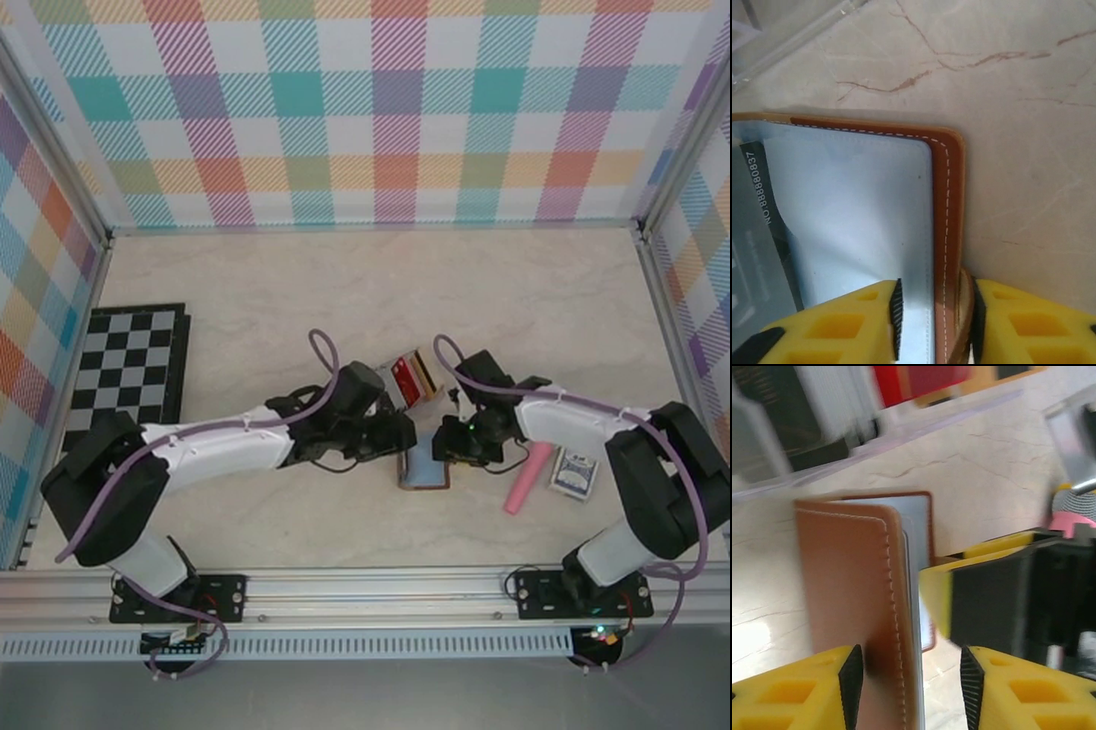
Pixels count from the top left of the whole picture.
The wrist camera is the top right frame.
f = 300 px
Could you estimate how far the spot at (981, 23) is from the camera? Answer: 6.5 centimetres
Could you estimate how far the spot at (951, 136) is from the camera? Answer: 7.5 centimetres
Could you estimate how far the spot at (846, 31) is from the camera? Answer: 8.0 centimetres
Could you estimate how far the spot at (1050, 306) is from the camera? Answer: 6.8 centimetres
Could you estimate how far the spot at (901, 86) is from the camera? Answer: 7.9 centimetres
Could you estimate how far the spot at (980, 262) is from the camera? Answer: 8.9 centimetres
